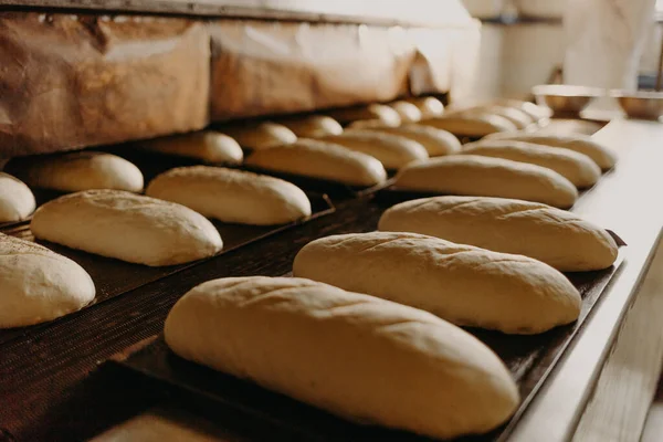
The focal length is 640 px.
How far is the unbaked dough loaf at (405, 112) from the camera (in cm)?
390.6
